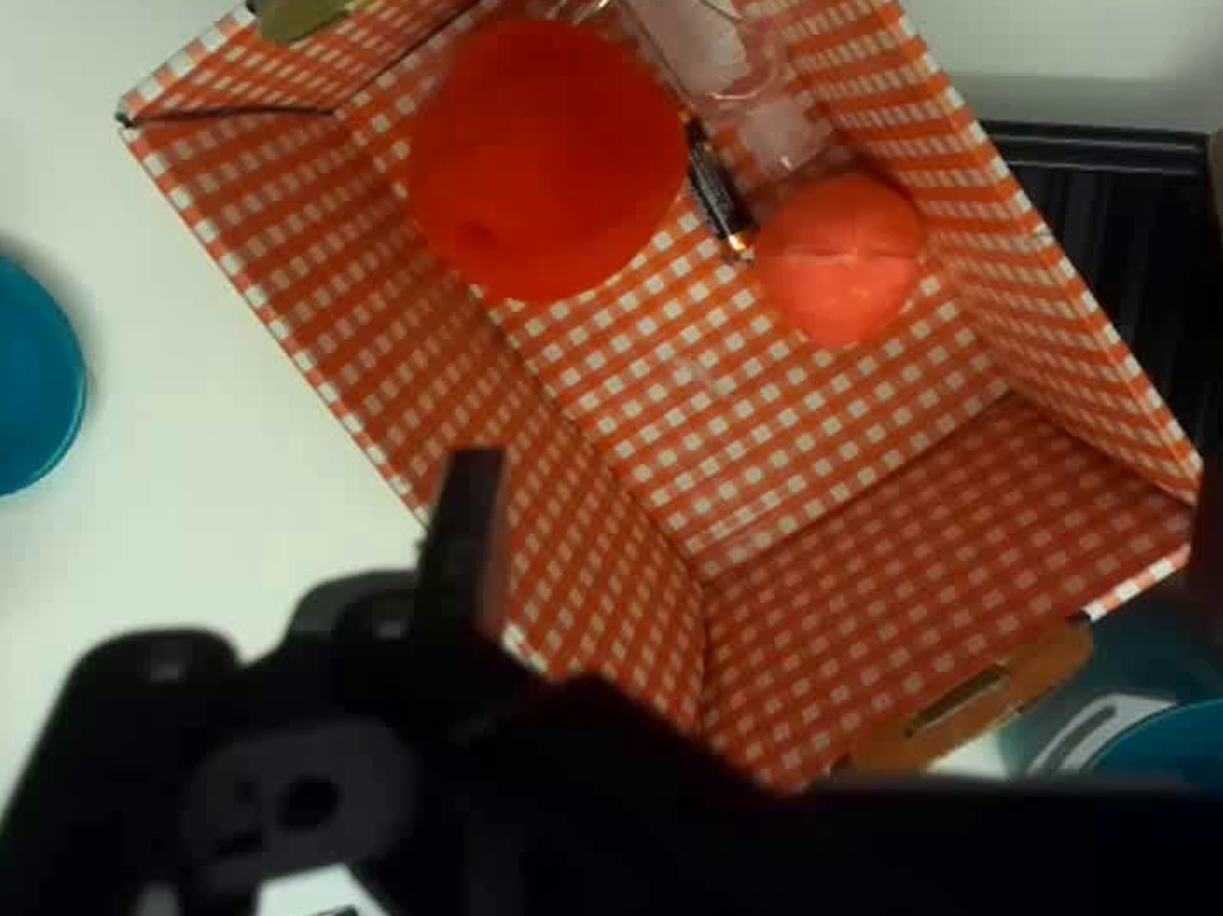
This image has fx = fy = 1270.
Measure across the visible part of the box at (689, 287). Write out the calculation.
True size ≈ 17.9 cm
Edges: (403, 494), (954, 96)
Size in the image = √((954 − 403)² + (494 − 96)²) = 680 px
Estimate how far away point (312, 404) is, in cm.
47.7
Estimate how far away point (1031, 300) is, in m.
0.352
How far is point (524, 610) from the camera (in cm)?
35.5
